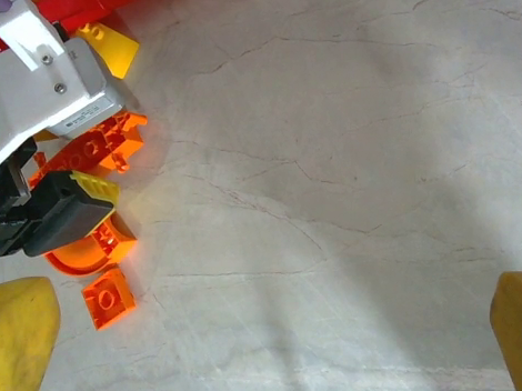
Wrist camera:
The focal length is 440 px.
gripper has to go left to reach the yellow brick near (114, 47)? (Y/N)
Y.
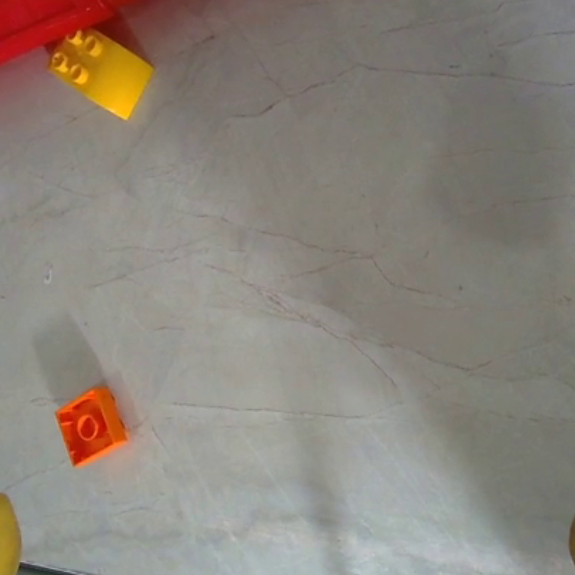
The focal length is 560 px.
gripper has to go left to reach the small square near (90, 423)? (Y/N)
Y.
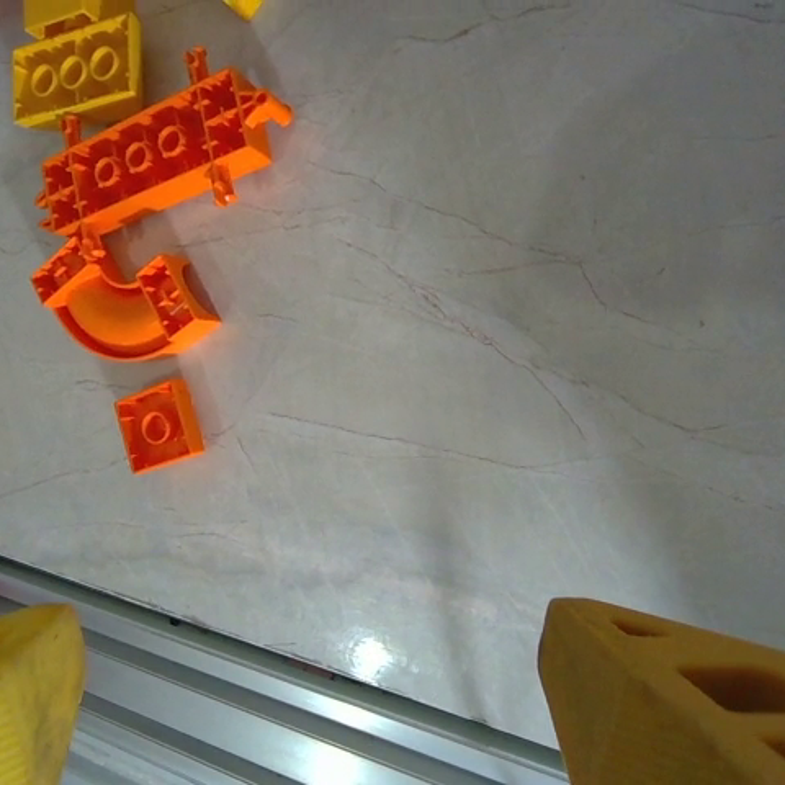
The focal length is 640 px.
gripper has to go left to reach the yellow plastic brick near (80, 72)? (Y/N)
Y.
